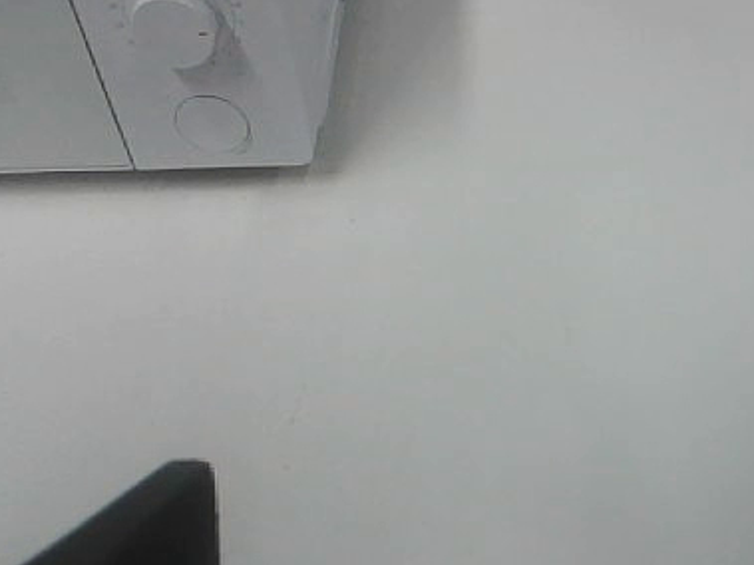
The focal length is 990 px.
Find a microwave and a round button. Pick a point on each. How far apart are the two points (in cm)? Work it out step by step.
Microwave: at (104, 0), depth ≈ 44.6 cm
Round button: at (213, 126), depth ≈ 49.9 cm
Gap in the image plane ≈ 5.7 cm
Depth gap = 49.9 − 44.6 = 5.3 cm
Total distance = √(gap in the image plane² + depth gap²) = √(5.7² + 5.3²) = 7.8 cm
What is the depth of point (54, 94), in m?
0.482
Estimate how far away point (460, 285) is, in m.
0.480
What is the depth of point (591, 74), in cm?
59.4
